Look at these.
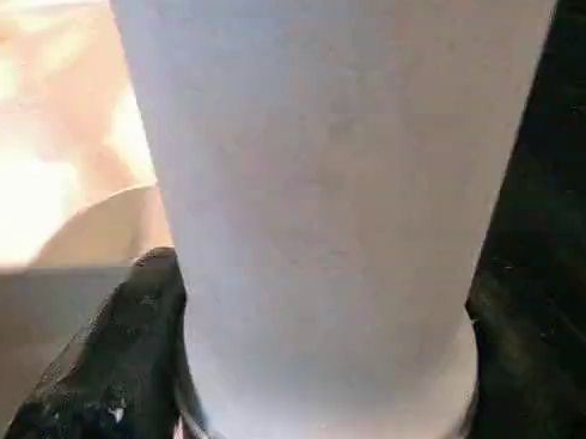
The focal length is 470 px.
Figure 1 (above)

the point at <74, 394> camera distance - 6.0 cm
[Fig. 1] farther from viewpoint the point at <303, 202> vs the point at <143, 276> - The point at <143, 276>
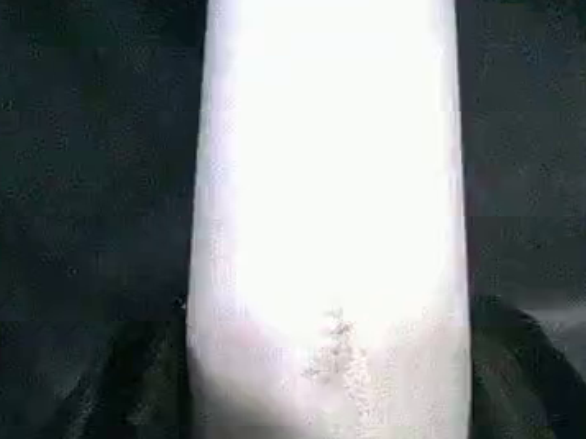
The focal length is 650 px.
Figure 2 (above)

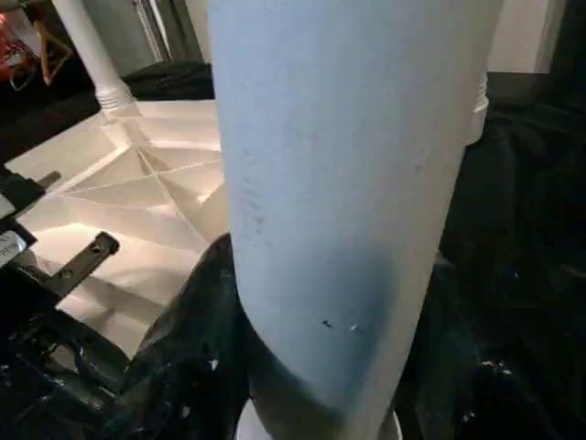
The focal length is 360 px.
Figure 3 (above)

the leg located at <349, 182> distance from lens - 4.9 cm
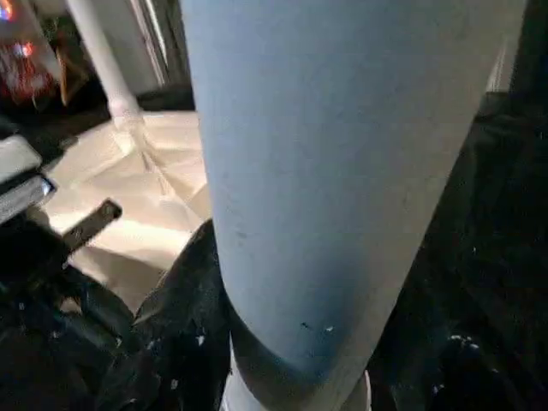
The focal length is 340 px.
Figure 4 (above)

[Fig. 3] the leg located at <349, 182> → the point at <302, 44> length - 1.8 cm
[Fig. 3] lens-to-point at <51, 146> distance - 48.3 cm
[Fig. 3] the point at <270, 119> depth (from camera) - 4.9 cm
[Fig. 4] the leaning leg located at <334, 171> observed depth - 4.7 cm
